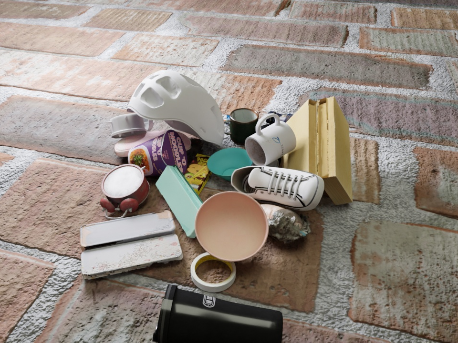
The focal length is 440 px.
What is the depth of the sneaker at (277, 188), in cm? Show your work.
Edge pixels: (231, 174), (322, 196)
Real size across the view ≈ 21.2 cm
Apparent size = √((322 − 231)² + (196 − 174)²) = 94 px
Distance from the camera = focal length × real size ÷ apparent size = 440 × 21.2 ÷ 94 = 99.2 cm
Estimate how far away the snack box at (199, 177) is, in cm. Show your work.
Edge pixels: (208, 156), (192, 187)
Real size across the view ≈ 9.4 cm
Apparent size = √((208 − 192)² + (187 − 156)²) = 35 px
Distance from the camera = focal length × real size ÷ apparent size = 440 × 9.4 ÷ 35 = 118.2 cm
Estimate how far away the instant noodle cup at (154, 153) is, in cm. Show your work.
Edge pixels: (128, 153), (186, 153)
Real size across the view ≈ 15.3 cm
Apparent size = 186 − 128 = 58 px
Distance from the camera = focal length × real size ÷ apparent size = 440 × 15.3 ÷ 58 = 116.1 cm
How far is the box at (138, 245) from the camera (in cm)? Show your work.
Edge pixels: (81, 255), (177, 235)
Real size across the view ≈ 21.8 cm
Apparent size = √((177 − 81)² + (255 − 235)²) = 98 px
Distance from the camera = focal length × real size ÷ apparent size = 440 × 21.8 ÷ 98 = 97.9 cm
